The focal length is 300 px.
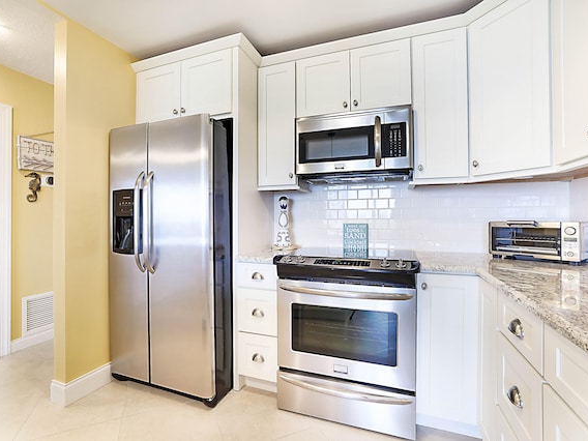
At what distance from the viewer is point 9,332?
8.43 ft

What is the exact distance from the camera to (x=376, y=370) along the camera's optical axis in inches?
66.1

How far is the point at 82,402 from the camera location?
1.91m

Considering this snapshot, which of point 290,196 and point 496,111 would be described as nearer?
point 496,111

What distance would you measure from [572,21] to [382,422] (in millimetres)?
2104

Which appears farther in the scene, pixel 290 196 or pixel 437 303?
pixel 290 196

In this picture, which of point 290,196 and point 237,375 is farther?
point 290,196

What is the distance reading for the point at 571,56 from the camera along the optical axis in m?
1.36

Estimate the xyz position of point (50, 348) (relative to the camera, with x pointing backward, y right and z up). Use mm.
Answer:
(-2704, -2243, -1175)

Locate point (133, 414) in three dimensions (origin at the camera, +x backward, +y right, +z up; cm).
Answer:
(-180, -98, -118)

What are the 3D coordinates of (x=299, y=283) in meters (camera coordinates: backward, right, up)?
(-1.83, 0.03, -0.38)

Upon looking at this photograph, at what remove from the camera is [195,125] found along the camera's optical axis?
1.87m

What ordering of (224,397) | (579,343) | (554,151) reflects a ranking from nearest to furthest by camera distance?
(579,343) < (554,151) < (224,397)

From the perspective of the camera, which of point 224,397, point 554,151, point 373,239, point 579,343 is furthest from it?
point 373,239

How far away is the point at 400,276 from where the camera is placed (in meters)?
1.62

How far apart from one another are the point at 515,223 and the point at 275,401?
184 cm

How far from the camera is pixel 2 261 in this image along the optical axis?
2.51 meters

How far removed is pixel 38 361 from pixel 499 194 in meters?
3.79

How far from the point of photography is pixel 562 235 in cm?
163

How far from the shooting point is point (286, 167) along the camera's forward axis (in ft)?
7.36

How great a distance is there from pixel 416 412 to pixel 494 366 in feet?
1.74

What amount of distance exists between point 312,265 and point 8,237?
269 cm

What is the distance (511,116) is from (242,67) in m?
1.68
